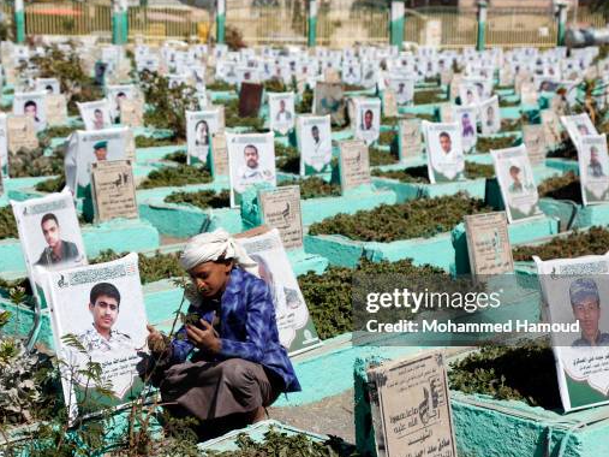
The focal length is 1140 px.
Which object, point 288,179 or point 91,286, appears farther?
point 288,179

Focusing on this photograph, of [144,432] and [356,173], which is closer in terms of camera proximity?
[144,432]

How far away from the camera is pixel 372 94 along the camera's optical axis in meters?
23.2

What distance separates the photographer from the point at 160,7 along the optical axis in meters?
43.9

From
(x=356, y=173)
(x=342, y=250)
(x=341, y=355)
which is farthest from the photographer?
(x=356, y=173)

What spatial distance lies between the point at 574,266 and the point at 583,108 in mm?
9990

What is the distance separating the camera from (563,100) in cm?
1619

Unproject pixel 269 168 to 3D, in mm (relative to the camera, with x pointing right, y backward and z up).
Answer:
(-328, -10777, 560)

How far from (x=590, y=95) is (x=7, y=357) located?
36.7 ft

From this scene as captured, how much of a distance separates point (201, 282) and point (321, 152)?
7498 mm

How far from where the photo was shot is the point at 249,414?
531cm

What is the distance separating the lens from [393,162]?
13.9 metres

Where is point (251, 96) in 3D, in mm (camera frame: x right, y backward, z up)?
(-891, -19269, 2216)

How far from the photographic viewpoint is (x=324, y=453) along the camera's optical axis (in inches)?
196

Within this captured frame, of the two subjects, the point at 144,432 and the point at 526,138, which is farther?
the point at 526,138

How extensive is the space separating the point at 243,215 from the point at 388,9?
39943mm

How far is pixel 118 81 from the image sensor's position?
78.3 ft

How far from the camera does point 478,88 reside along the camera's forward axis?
20475 millimetres

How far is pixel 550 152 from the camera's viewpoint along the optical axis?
14764 mm

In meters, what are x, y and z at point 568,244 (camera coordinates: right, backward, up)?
(2.17, -9.42, -0.13)

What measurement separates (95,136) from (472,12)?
4197cm

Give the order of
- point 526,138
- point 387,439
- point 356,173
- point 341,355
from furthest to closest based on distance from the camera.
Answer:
1. point 526,138
2. point 356,173
3. point 341,355
4. point 387,439

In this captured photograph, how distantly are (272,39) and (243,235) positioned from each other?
133 feet
